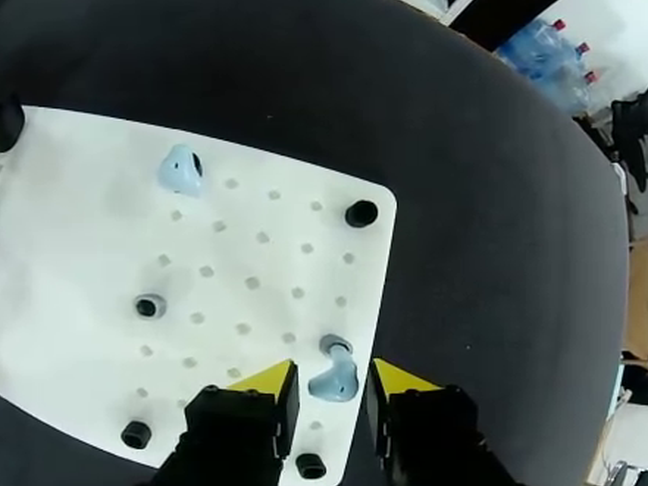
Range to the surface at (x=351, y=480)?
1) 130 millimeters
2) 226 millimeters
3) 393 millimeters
1
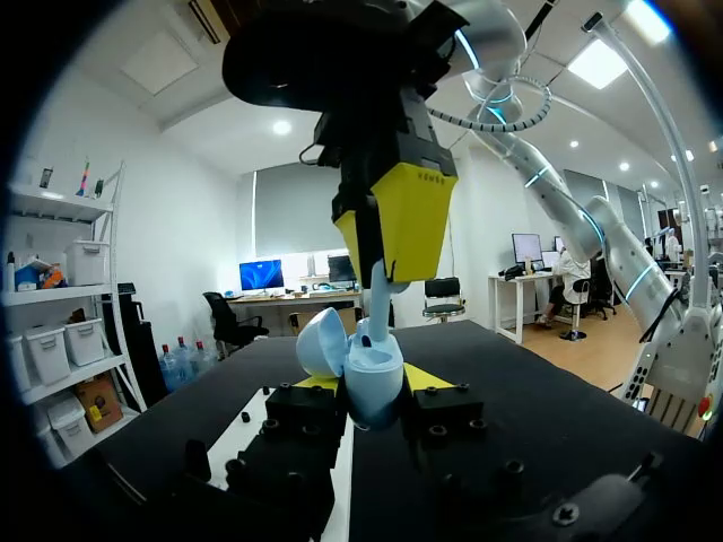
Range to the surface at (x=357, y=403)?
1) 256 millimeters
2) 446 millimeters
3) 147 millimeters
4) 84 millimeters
4
